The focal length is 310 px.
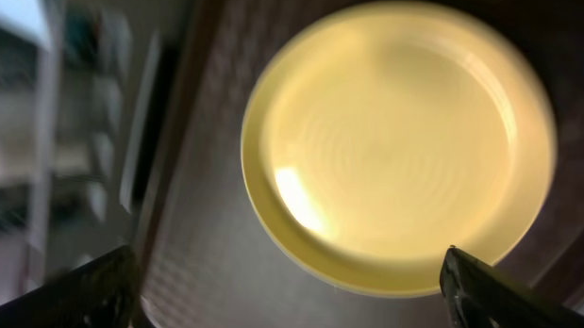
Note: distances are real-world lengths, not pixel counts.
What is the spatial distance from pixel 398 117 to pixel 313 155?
0.209 ft

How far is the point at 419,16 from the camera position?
17.8cm

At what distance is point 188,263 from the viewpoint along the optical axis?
0.965 feet

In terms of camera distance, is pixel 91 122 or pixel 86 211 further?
pixel 86 211

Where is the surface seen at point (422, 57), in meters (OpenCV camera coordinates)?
(0.080, -0.066, 0.188)

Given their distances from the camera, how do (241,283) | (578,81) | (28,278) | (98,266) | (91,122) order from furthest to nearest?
(241,283), (28,278), (91,122), (578,81), (98,266)

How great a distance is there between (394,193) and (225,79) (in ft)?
0.49

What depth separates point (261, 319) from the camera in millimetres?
284

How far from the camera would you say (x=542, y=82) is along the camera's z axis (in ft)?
0.58

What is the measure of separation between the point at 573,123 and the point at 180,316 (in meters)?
0.36

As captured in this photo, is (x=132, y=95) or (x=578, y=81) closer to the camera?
(x=578, y=81)

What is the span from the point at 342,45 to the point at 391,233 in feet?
0.44

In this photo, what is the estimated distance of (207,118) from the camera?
248 millimetres

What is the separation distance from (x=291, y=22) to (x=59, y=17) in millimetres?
133

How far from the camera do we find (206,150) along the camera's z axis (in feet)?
0.84

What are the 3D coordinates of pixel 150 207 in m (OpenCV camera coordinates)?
(-0.132, 0.041, 0.281)

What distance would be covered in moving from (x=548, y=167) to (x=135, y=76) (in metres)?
0.26

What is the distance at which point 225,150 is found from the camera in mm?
251

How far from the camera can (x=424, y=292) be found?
0.20m

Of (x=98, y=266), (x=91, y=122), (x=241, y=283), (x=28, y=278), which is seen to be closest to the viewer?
(x=98, y=266)

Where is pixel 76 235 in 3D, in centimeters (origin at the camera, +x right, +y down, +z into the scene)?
(-16.2, 5.4, 22.6)

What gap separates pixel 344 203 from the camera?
0.743ft

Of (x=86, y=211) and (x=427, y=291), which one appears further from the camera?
(x=86, y=211)
